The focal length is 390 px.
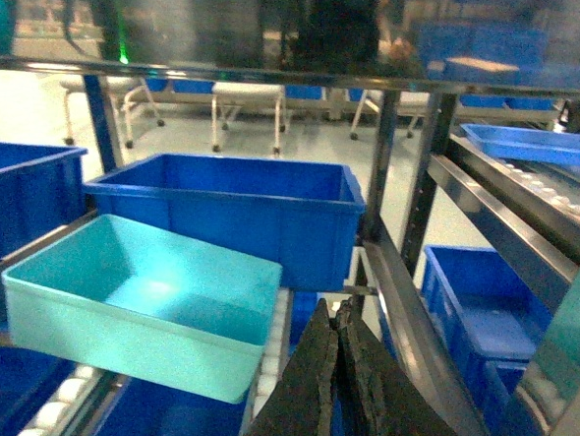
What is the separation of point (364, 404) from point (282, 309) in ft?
1.924

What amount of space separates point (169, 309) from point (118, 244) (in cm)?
15.2

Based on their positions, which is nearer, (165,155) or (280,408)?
(280,408)

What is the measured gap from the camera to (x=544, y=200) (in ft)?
1.748

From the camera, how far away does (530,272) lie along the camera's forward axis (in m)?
0.472

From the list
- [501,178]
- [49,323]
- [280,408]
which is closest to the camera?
[280,408]

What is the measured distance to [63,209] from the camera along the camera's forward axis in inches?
38.14

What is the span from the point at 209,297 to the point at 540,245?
51.6cm

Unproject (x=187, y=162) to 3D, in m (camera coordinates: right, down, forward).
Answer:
(-0.264, -0.142, 1.017)

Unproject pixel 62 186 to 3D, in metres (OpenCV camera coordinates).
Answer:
(-0.548, -0.076, 0.954)

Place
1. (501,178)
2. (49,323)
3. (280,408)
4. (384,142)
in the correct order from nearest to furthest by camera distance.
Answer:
(280,408) → (49,323) → (501,178) → (384,142)

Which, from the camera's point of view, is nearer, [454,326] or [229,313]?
[229,313]

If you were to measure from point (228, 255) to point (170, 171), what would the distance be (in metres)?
0.436

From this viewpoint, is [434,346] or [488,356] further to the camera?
[488,356]

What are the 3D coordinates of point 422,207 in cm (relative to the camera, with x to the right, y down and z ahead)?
(32.5, -2.7, 96.4)

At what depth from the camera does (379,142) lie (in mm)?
918

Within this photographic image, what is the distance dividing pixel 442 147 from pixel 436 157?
0.154ft

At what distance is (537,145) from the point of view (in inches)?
35.97

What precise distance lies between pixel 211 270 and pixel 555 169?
79.0 cm

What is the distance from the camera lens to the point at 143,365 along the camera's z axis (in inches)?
19.35

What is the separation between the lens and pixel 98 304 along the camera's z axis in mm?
463

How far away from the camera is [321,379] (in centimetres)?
7.2

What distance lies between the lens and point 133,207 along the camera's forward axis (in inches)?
27.32
